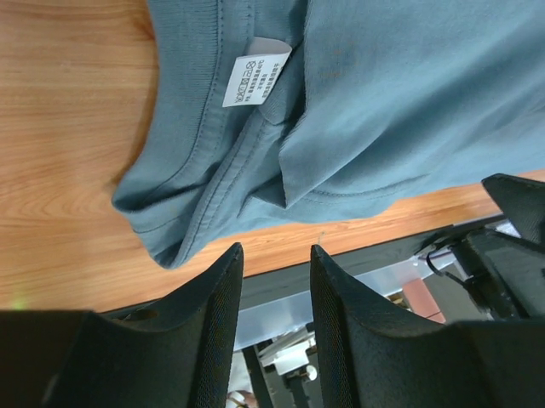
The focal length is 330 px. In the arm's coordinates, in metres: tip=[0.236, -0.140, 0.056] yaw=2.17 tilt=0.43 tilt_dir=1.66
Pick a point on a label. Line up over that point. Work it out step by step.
Label: pixel (256, 70)
Spot straight below the gripper: (248, 186)
Error right in the image ≈ 0.008 m
Error up in the image ≈ 0.068 m
Image right, in the arm's axes = (cos(yaw), sin(yaw)) = (cos(2.17), sin(2.17)) = (-0.564, 0.826)
Image up, in the arm's axes = (-sin(yaw), cos(yaw)) = (-0.826, -0.564)
Move = error right * image right + error up * image up = 0.008 * (-0.564, 0.826) + 0.068 * (-0.826, -0.564) = (-0.061, -0.032) m
New position = tip + move = (0.236, -0.140) + (-0.061, -0.032) = (0.175, -0.172) m
Distance to move = sqrt((-0.061)^2 + (-0.032)^2) = 0.069 m
Lined up to begin with (within 0.02 m)? 0.069 >= 0.02, so no
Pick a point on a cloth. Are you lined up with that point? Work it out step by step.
Cloth: pixel (400, 99)
Spot straight below the gripper: (248, 186)
Error right in the image ≈ 0.075 m
Error up in the image ≈ 0.032 m
Image right, in the arm's axes = (cos(yaw), sin(yaw)) = (cos(2.17), sin(2.17)) = (-0.564, 0.826)
Image up, in the arm's axes = (-sin(yaw), cos(yaw)) = (-0.826, -0.564)
Move = error right * image right + error up * image up = 0.075 * (-0.564, 0.826) + 0.032 * (-0.826, -0.564) = (-0.069, 0.044) m
New position = tip + move = (0.236, -0.140) + (-0.069, 0.044) = (0.167, -0.096) m
Distance to move = sqrt((-0.069)^2 + 0.044^2) = 0.082 m
Lined up (within 0.02 m)? 0.082 >= 0.02, so no
